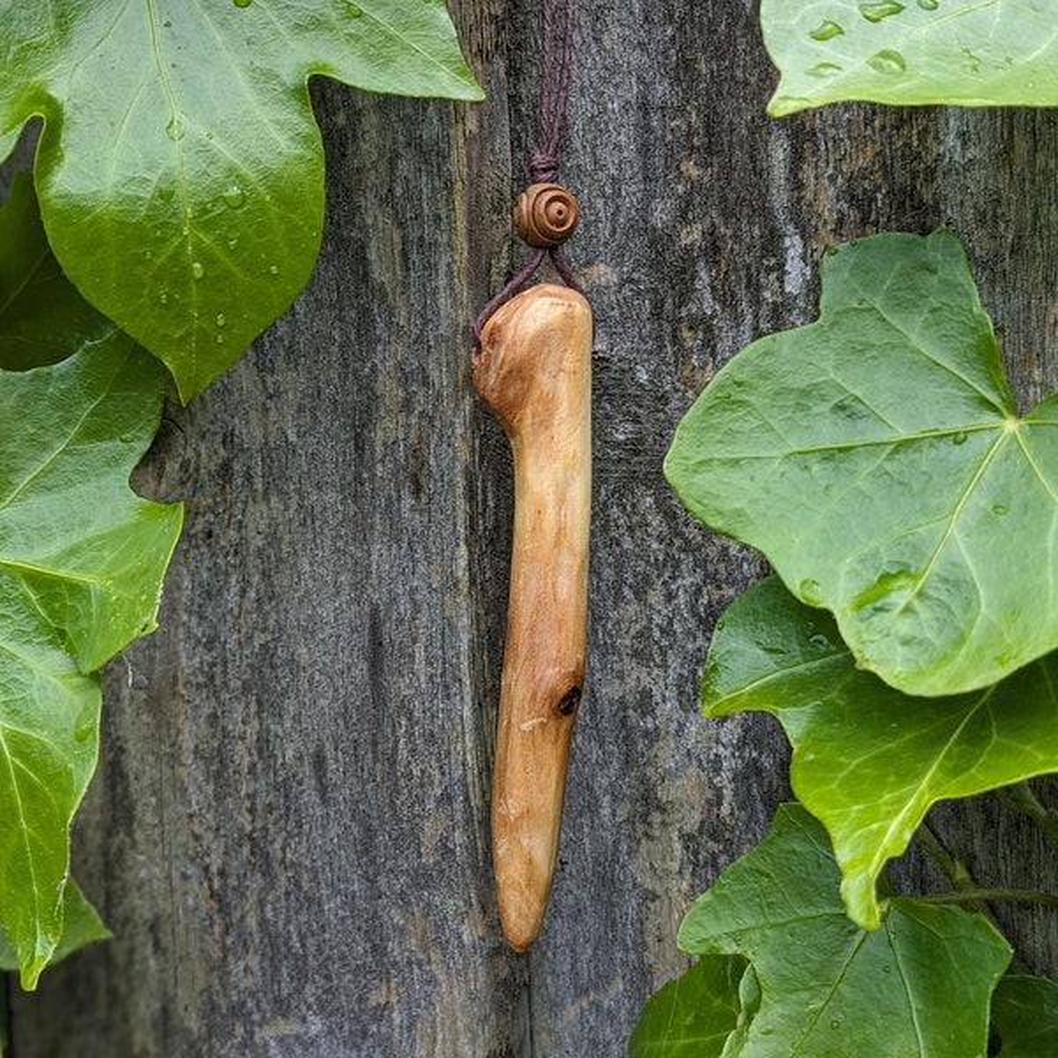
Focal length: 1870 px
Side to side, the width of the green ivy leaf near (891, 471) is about 6.7 centimeters.
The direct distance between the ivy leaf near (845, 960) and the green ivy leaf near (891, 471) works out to 7.6 centimeters.
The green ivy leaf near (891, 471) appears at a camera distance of 27.6 centimeters.
